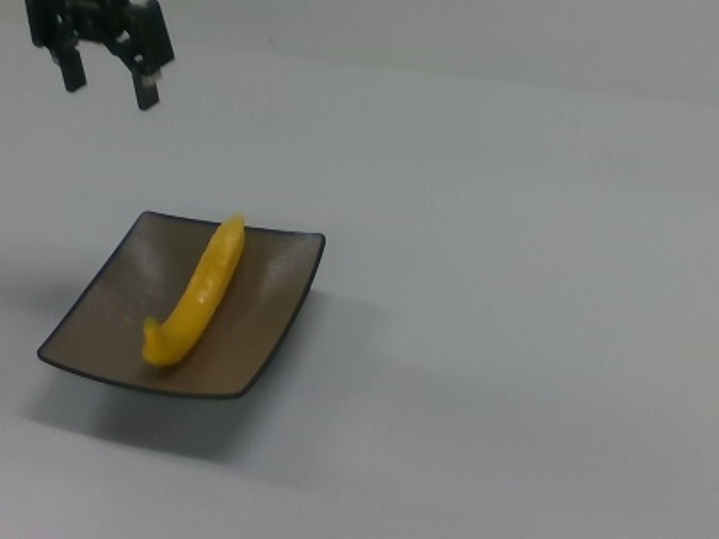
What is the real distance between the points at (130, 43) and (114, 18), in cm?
2.9
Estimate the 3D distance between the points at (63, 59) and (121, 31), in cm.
8.2
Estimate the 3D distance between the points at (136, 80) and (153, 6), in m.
0.072
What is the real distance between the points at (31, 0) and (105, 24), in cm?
8.9
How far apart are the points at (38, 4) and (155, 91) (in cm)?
13.5
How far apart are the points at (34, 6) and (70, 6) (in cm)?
4.7
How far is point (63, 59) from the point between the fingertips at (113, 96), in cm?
5.7
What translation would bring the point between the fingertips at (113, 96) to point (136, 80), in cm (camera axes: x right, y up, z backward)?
3.0, 1.3, 4.8
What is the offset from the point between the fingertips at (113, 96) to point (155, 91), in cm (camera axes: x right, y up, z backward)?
4.5, 0.4, 3.7
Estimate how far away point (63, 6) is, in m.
0.956
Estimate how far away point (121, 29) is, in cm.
94.8
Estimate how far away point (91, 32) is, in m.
0.939
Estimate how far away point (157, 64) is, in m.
0.929
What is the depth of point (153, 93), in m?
0.960
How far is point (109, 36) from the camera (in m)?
0.934
